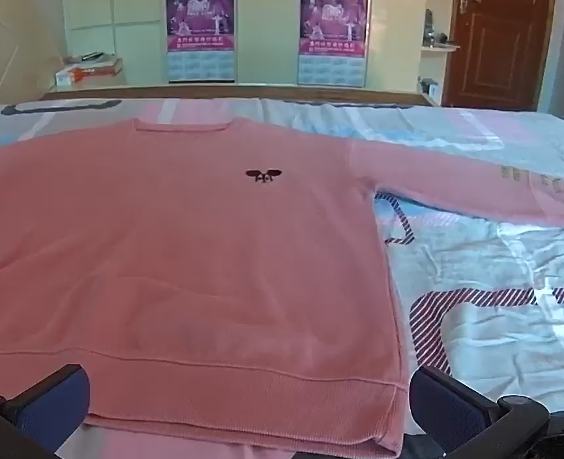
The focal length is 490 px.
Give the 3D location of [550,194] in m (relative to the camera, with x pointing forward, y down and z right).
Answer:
(0.612, -0.054, 0.381)

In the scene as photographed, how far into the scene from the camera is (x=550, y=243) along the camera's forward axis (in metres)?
0.52

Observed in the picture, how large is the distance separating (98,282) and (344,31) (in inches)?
101.26

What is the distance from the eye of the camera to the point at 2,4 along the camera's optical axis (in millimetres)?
1678

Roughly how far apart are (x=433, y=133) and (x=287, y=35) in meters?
2.09

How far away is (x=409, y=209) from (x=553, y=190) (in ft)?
0.81

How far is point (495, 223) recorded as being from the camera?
54.9 centimetres

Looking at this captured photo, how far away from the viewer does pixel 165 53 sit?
2634 mm

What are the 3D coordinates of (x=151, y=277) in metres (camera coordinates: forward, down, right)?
(0.427, 0.043, -0.118)

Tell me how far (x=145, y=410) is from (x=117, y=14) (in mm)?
2715

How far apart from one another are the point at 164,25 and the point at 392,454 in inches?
107.30

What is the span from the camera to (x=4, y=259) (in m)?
0.44

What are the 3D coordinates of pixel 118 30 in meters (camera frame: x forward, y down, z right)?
(2.539, -1.166, -0.930)

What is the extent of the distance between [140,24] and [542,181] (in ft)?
8.19

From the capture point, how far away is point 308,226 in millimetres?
522

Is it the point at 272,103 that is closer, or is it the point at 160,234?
the point at 160,234

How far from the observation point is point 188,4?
2.50 meters

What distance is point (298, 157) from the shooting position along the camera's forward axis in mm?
660

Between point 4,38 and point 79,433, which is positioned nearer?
point 79,433

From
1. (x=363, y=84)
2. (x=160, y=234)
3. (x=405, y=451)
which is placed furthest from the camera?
(x=363, y=84)

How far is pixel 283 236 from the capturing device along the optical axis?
50.2cm

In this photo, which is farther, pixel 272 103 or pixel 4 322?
pixel 272 103

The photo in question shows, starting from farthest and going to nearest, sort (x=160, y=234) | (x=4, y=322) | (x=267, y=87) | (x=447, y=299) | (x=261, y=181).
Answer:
(x=267, y=87) → (x=261, y=181) → (x=160, y=234) → (x=447, y=299) → (x=4, y=322)
